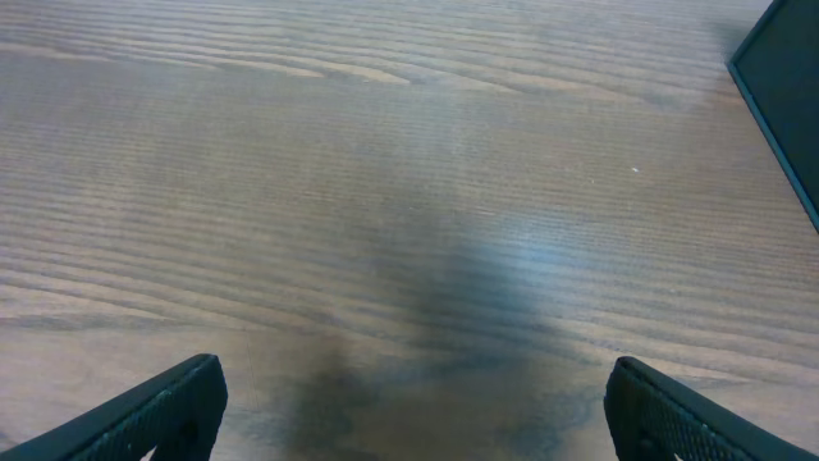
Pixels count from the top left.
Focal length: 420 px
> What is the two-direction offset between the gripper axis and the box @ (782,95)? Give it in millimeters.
Move the gripper 229 mm to the right and 36 mm up.
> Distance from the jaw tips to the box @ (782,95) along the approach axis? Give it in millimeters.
195 mm along the approach axis.
